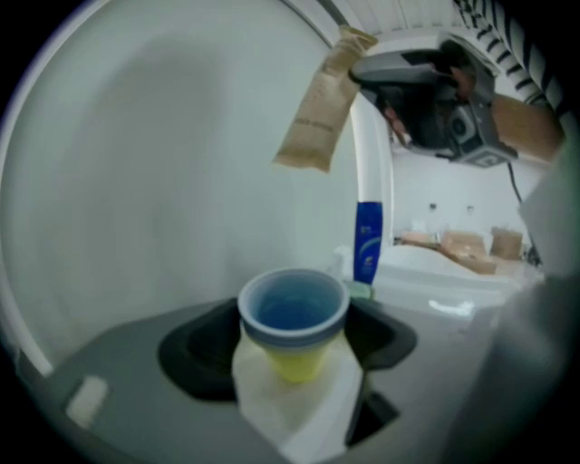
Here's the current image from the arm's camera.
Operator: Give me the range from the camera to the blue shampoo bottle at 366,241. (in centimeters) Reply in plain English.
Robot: Relative to the camera, the blue shampoo bottle at 366,241 sits at a depth of 24.7cm.
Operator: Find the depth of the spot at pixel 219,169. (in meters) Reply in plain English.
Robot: In this image, the depth of the spot at pixel 219,169 is roughly 0.239m.
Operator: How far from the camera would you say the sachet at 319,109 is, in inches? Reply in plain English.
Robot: The estimated depth of the sachet at 319,109 from the camera is 3.4in.
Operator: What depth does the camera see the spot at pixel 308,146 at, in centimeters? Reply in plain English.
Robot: From the viewpoint of this photo, the spot at pixel 308,146 is 9.4cm away.
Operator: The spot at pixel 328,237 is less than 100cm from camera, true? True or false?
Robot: True
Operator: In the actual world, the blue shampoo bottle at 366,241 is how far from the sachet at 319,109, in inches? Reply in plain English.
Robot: The Euclidean distance from the blue shampoo bottle at 366,241 to the sachet at 319,109 measures 9.2in.
